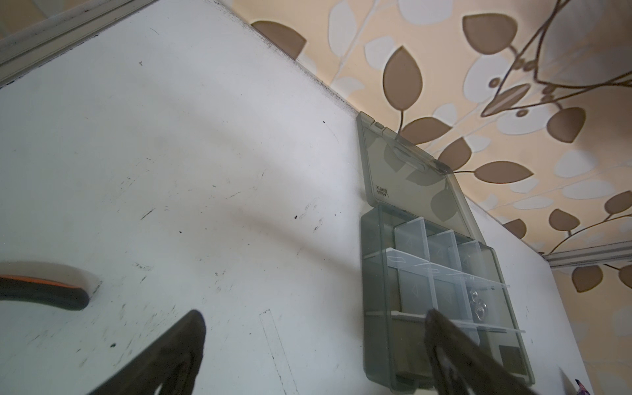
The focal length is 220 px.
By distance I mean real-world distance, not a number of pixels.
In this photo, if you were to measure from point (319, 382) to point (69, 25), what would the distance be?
441 millimetres

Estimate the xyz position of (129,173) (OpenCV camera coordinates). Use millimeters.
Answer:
(-179, -21, 212)

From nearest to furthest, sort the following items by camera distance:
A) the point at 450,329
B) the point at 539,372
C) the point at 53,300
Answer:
the point at 450,329, the point at 53,300, the point at 539,372

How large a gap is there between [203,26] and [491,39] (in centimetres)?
44.5

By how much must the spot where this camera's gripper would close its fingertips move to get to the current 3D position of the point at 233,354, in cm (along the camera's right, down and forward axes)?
(-7.4, 8.3, 10.4)

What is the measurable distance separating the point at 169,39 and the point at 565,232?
1000 millimetres

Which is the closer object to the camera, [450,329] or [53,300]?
[450,329]

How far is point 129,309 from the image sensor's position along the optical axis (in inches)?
6.97

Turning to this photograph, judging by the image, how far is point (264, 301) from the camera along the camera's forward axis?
0.228 meters

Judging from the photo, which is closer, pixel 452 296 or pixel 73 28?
pixel 73 28

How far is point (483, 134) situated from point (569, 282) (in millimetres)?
557

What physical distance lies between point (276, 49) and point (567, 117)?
0.542 metres

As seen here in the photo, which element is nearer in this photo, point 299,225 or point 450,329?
point 450,329

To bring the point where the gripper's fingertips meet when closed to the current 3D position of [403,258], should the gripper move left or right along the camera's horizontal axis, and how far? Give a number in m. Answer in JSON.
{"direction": "right", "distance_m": 0.115}

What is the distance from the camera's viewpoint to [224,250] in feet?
0.749

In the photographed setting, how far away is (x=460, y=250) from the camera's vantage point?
1.304 ft

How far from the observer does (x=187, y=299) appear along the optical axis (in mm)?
198

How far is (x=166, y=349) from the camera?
0.072 m

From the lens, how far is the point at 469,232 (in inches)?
18.21

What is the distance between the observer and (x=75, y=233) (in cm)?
17.8

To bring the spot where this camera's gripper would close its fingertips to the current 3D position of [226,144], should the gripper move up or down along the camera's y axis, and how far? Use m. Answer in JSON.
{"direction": "up", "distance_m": 0.112}

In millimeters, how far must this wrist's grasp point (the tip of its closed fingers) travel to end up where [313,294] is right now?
171

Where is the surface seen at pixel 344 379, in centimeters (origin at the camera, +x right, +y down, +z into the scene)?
(3.1, 18.5, 23.8)

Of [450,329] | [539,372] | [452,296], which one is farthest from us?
[539,372]

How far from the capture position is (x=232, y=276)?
22.2 centimetres

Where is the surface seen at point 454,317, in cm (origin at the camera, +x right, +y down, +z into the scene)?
(19.9, 16.1, 31.5)

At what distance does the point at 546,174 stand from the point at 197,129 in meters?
0.707
